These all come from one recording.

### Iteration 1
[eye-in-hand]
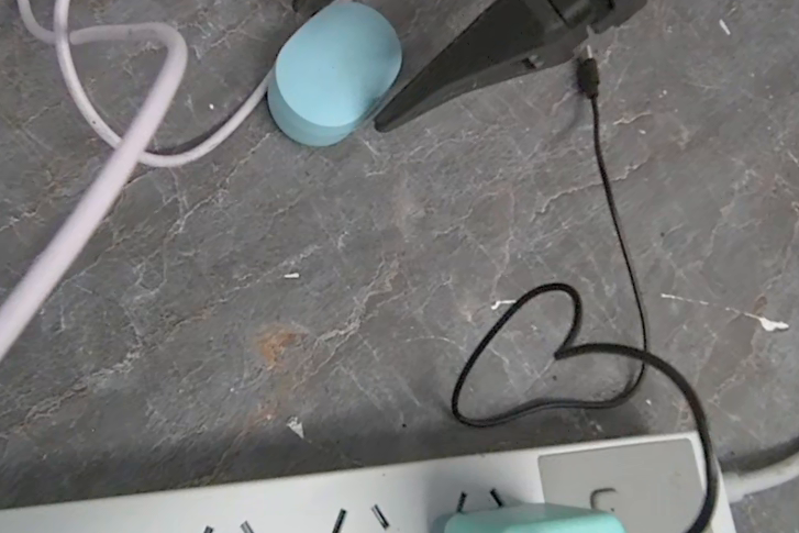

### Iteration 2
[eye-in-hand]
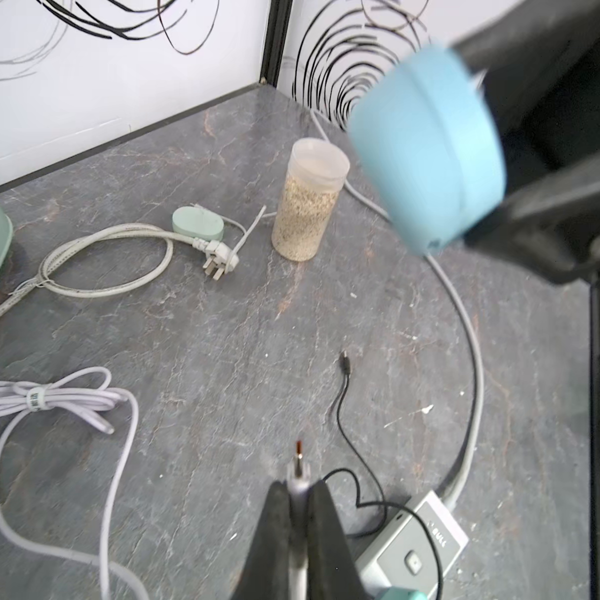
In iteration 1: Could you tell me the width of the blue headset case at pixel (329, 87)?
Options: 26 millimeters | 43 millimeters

43 millimeters

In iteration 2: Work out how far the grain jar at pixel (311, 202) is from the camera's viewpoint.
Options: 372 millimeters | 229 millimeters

372 millimeters

